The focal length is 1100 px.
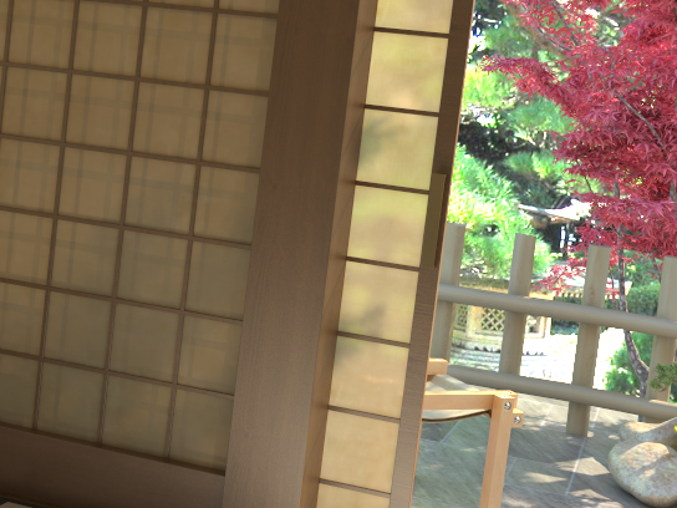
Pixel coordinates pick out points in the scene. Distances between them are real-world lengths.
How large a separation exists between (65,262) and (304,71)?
110 cm

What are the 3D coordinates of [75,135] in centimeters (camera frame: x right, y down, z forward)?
(-90, -41, 376)

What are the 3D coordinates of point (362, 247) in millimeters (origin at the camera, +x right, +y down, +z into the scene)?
(79, -23, 3604)

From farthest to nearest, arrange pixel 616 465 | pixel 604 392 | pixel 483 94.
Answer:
pixel 483 94 > pixel 604 392 > pixel 616 465

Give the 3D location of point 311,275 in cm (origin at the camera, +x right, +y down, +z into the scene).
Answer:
(-8, 7, 345)

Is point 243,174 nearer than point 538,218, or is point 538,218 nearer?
point 243,174

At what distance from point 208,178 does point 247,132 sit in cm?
20

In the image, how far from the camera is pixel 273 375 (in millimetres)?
3514

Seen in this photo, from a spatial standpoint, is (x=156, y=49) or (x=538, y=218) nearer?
(x=156, y=49)

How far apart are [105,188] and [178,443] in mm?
894

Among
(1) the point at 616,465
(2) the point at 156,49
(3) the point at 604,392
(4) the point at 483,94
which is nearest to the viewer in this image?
(2) the point at 156,49

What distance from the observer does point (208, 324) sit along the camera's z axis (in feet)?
12.0

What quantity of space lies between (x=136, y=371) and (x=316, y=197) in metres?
0.91

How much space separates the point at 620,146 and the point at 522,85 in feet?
3.40

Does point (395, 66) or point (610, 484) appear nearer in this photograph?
point (395, 66)

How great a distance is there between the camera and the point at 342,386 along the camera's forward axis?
366 centimetres

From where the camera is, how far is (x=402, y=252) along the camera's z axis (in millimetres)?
3566

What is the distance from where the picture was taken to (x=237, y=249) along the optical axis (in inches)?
142

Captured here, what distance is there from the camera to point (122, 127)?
3.71 m

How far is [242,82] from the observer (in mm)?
3566

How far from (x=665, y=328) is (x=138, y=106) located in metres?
3.24

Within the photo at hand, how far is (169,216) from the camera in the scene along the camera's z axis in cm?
368

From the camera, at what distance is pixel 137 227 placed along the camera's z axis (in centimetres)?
372
